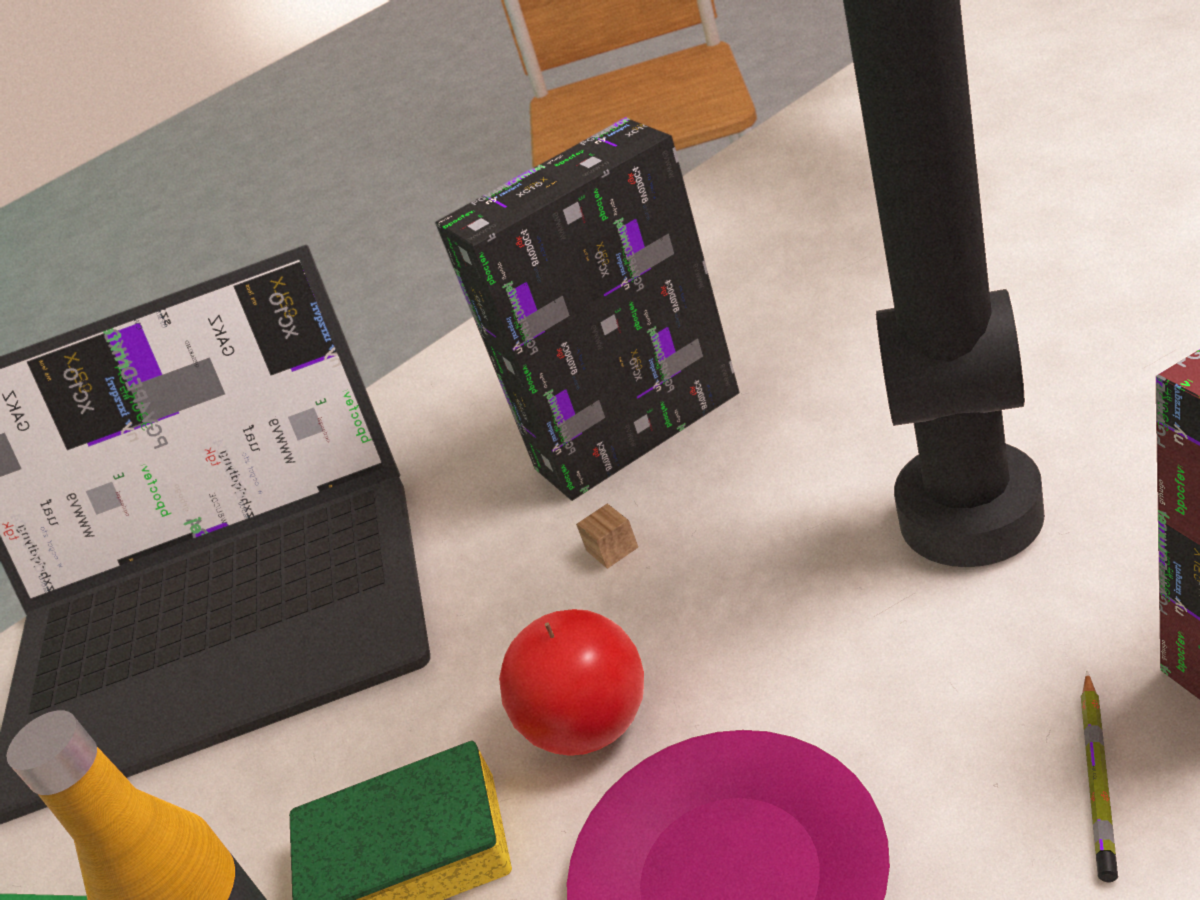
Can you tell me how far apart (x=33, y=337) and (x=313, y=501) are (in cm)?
300.8

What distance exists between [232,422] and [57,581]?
184 millimetres

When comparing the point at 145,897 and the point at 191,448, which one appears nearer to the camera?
the point at 145,897

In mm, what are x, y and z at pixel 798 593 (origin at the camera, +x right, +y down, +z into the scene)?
(123, 89, 790)

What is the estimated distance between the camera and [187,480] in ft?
3.19

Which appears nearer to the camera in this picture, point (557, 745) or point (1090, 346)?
point (557, 745)

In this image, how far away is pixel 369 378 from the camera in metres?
2.93

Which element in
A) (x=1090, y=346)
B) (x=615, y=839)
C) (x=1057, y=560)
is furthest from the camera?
(x=1090, y=346)

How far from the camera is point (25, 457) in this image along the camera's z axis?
3.149 feet

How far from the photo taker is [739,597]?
80.1cm

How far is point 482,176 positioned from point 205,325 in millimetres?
2759

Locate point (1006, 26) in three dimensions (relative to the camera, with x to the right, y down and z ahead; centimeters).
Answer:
(42.3, -44.1, 132.8)

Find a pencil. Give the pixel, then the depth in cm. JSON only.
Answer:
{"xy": [1098, 784], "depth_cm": 62.5}

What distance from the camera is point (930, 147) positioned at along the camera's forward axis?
0.60m

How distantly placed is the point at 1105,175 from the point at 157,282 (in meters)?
3.14

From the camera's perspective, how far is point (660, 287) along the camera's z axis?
34.77 inches

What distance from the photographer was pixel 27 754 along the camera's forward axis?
0.52 m

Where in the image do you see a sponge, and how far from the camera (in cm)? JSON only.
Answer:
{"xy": [403, 833], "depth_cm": 68.9}

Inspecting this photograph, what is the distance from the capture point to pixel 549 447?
893mm
